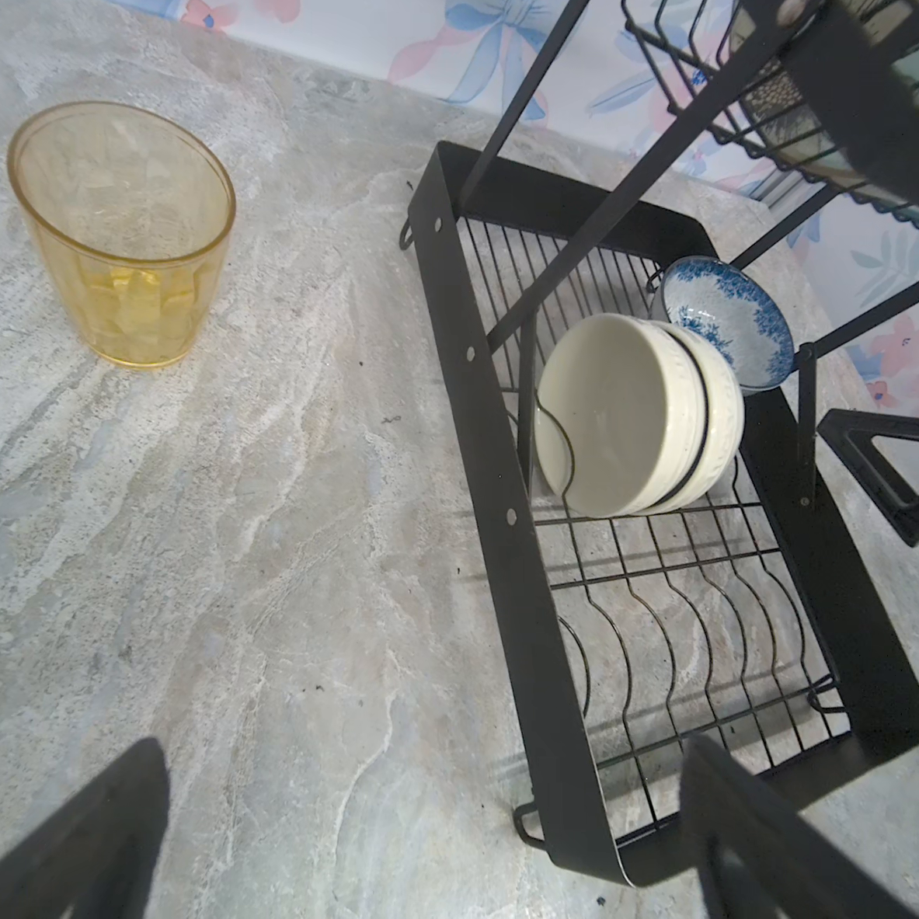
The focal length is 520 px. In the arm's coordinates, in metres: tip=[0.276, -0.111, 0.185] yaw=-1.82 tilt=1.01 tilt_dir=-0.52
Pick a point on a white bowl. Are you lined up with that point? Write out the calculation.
White bowl: at (620, 383)
Spot straight below the gripper: (269, 764)
Gap right in the image ~ 0.163 m
Gap up in the image ~ 0.182 m
Image right, in the arm's axes = (cos(yaw), sin(yaw)) = (cos(-1.82), sin(-1.82)) = (-0.247, -0.969)
Image up, in the arm's axes = (-sin(yaw), cos(yaw)) = (0.969, -0.247)
Move = gap right * image right + gap up * image up = 0.163 * (-0.247, -0.969) + 0.182 * (0.969, -0.247) = (0.136, -0.203) m
Target = tip + move = (0.276, -0.111) + (0.136, -0.203) = (0.412, -0.314) m
Distance to move = sqrt(0.136**2 + (-0.203)**2) = 0.244 m
Lined up (within 0.02 m)? 0.244 >= 0.02, so no
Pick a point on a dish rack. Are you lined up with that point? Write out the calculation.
Dish rack: at (703, 619)
Spot straight below the gripper: (269, 764)
Gap right in the image ~ 0.299 m
Gap up in the image ~ 0.084 m
Image right, in the arm's axes = (cos(yaw), sin(yaw)) = (cos(-1.82), sin(-1.82)) = (-0.247, -0.969)
Image up, in the arm's axes = (-sin(yaw), cos(yaw)) = (0.969, -0.247)
Move = gap right * image right + gap up * image up = 0.299 * (-0.247, -0.969) + 0.084 * (0.969, -0.247) = (0.008, -0.310) m
Target = tip + move = (0.276, -0.111) + (0.008, -0.310) = (0.284, -0.421) m
Distance to move = sqrt(0.008**2 + (-0.310)**2) = 0.310 m
Lined up (within 0.02 m)? 0.310 >= 0.02, so no
